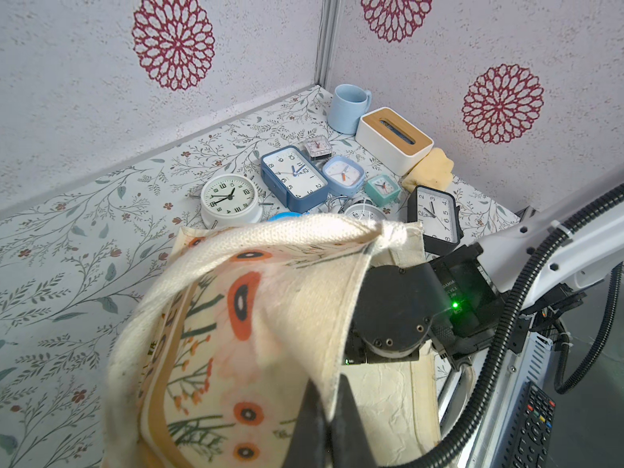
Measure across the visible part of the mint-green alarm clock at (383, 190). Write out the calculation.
Actual size ≈ 6.9 cm
Edge pixels: (372, 178), (392, 200)
Size in the image = √((392 − 372)² + (200 − 178)²) = 30 px
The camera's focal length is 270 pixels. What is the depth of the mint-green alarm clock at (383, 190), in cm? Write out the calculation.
Distance = focal length × actual size ÷ size in the image = 270 × 6.9 ÷ 30 = 62.1 cm
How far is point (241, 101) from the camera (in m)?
0.71
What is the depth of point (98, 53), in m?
0.44
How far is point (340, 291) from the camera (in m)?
0.10
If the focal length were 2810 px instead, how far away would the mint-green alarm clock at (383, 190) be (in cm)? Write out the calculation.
Distance = focal length × actual size ÷ size in the image = 2810 × 6.9 ÷ 30 = 646.3 cm
